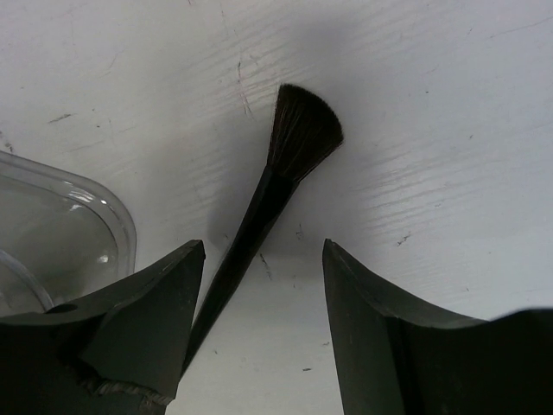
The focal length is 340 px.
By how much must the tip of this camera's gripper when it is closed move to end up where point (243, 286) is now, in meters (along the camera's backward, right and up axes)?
(-0.018, -0.010, -0.020)

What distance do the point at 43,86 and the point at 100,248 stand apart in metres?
0.074

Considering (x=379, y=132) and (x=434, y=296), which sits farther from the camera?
(x=434, y=296)

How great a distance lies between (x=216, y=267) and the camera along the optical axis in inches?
6.45

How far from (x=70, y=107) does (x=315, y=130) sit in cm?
10.1

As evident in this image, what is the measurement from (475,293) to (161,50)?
0.170 meters

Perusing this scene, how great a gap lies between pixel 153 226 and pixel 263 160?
0.062 metres

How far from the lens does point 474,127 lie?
127mm

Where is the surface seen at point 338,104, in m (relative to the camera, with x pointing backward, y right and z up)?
(-0.128, 0.023, 0.041)

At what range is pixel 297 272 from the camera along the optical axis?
0.161 meters

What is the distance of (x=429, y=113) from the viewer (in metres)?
0.126

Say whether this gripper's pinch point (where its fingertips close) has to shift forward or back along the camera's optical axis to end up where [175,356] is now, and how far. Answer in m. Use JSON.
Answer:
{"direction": "back", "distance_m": 0.040}

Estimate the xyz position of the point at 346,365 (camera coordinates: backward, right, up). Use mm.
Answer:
(-103, 21, -47)

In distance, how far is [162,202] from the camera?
15.2 centimetres

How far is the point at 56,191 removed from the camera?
0.153 m

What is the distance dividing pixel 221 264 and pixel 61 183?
0.266 ft

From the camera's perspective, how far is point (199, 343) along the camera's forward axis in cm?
18.1

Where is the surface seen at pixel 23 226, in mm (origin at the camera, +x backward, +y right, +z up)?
(-160, -121, -7)

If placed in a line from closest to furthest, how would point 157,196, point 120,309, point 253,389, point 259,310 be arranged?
point 120,309, point 157,196, point 259,310, point 253,389

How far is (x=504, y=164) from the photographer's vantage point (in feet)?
0.431

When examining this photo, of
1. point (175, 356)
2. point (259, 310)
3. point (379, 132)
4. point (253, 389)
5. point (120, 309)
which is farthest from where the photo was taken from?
point (253, 389)

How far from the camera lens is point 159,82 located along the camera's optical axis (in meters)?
0.131

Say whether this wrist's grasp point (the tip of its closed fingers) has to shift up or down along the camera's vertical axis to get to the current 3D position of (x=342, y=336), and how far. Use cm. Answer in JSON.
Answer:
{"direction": "down", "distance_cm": 2.3}

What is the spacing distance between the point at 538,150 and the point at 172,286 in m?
0.142

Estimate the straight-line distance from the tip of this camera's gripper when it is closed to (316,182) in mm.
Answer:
38

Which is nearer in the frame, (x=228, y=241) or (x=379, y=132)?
(x=379, y=132)

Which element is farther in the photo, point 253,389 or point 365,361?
point 253,389
